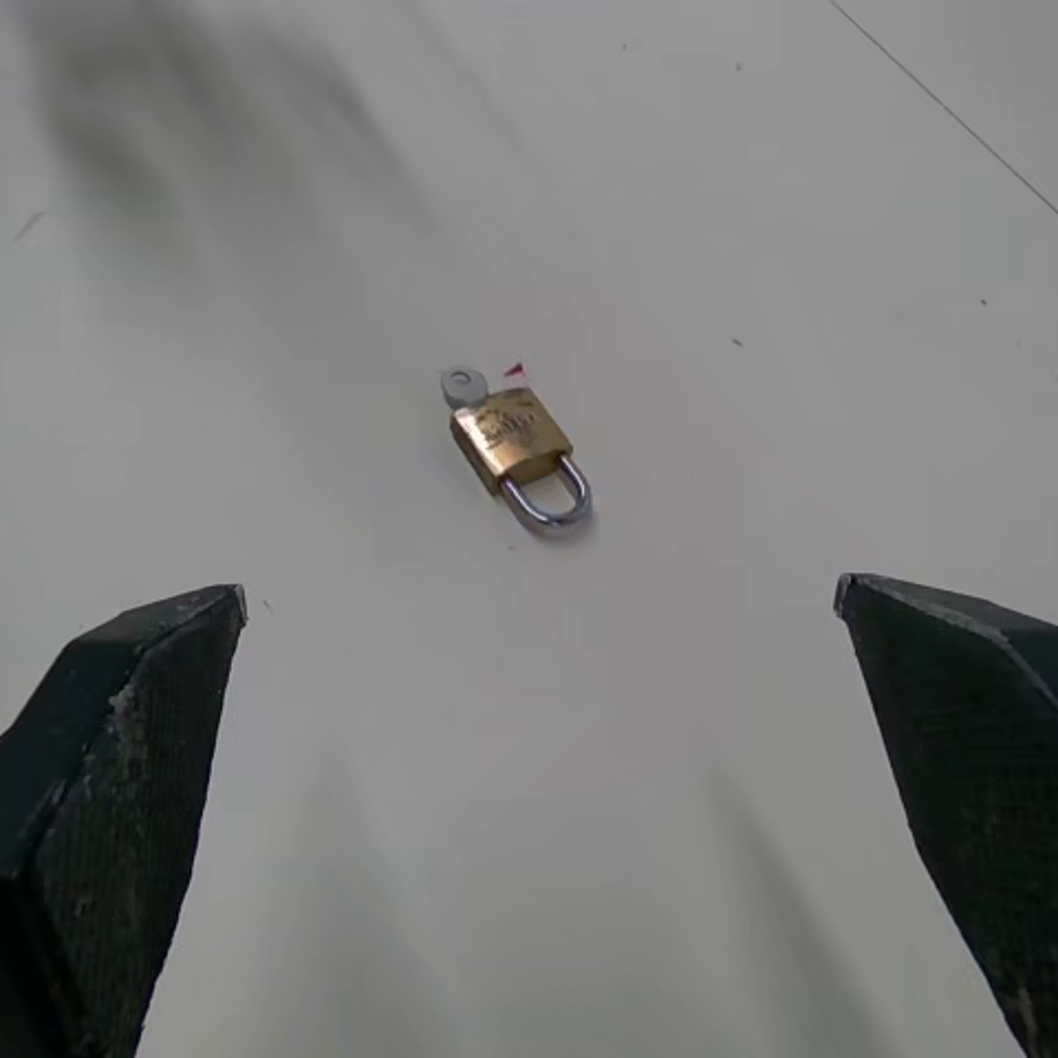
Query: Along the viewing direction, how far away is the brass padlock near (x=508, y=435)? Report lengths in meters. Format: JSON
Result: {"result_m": 0.218}
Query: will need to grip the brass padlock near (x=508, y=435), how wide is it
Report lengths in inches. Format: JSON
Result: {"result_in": 1.0}
